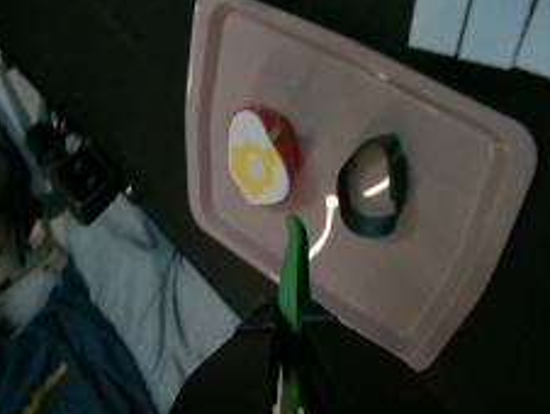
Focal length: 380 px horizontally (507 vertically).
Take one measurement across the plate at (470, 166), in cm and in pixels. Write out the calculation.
Real size: about 22.7 cm
Opposite edges: (188, 106), (497, 260)
Apparent size = sqrt((497 - 188)^2 + (260 - 106)^2) = 345 px
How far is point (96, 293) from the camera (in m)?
0.685
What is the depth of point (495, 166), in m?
0.205
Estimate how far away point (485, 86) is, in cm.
20.0
